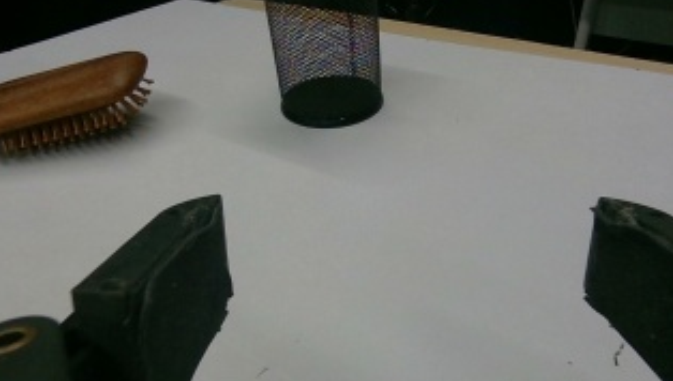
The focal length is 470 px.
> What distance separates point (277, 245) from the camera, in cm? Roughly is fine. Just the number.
25
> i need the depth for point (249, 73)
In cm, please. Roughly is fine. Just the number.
45
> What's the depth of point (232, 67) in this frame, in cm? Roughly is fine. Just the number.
47
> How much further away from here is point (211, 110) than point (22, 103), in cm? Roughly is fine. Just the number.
6
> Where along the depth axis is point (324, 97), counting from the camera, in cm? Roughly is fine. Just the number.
34
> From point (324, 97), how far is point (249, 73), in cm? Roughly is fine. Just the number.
14
